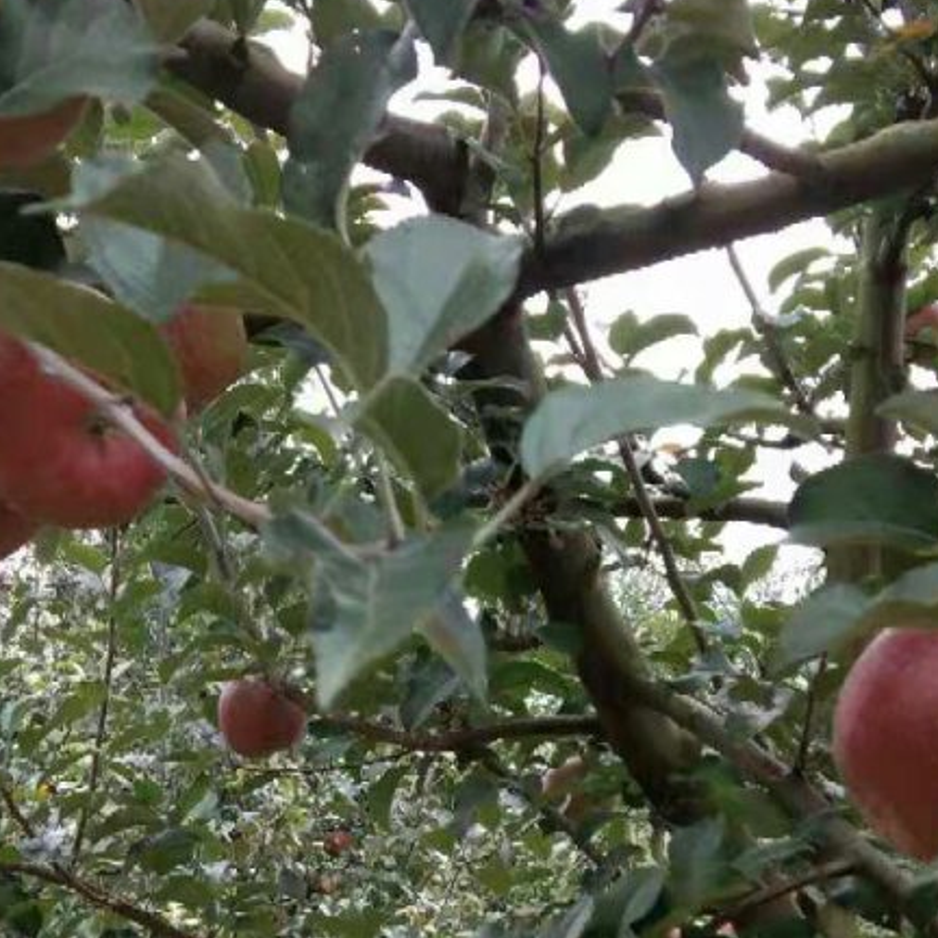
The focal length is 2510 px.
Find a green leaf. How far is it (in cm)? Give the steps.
Location: (261, 261)
Opposite edges: (124, 176), (385, 339)
Apparent size = √((385 − 124)² + (339 − 176)²) = 308 px
Real size ≈ 7.0 cm
Distance = focal length × real size / apparent size = 2510 × 7.0 / 308 = 57.0 cm
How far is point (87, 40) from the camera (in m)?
0.649
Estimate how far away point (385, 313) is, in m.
0.584
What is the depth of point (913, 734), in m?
0.859
